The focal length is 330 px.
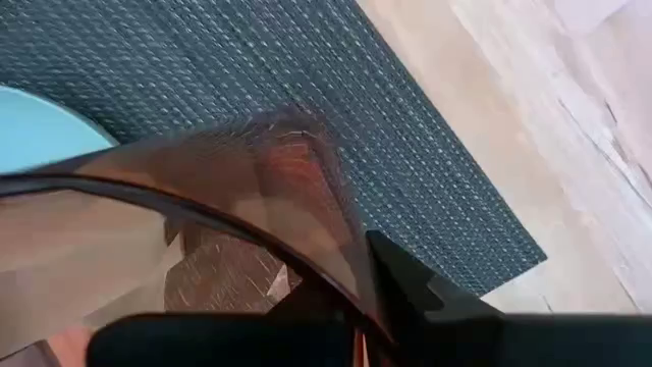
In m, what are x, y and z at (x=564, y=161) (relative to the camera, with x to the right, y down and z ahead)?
(0.153, -0.016, 0.211)

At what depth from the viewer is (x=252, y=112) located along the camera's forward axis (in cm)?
21.4

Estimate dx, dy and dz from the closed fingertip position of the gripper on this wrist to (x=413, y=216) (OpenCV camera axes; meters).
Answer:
(0.050, 0.003, 0.123)

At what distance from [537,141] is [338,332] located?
8.73 inches

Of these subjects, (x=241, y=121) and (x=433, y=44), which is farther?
(x=241, y=121)

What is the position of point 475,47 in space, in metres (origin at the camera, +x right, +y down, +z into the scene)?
(0.086, -0.081, 0.191)

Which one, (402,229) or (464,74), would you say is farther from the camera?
(402,229)

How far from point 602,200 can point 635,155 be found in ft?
0.107

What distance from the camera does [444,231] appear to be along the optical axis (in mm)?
234

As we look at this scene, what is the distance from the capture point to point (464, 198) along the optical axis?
224 millimetres

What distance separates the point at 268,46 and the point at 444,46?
0.342ft

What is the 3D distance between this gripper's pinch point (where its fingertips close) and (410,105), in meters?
0.125

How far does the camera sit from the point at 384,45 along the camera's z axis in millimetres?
195

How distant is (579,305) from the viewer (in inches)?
9.78

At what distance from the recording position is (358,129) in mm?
213

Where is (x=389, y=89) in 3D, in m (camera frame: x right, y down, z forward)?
(0.039, -0.059, 0.203)

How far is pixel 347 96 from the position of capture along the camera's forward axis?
20.6 centimetres

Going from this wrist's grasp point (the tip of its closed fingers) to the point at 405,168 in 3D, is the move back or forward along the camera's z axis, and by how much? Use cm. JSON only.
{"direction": "forward", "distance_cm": 11.1}

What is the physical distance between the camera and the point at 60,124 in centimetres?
20.3

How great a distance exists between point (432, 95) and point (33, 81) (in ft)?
0.850

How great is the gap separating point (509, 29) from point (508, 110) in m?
0.046

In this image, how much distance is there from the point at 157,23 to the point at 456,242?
0.242 m

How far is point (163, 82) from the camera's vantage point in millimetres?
211

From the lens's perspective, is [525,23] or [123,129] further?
[123,129]

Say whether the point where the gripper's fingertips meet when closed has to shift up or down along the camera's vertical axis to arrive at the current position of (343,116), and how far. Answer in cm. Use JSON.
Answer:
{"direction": "up", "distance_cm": 6.3}
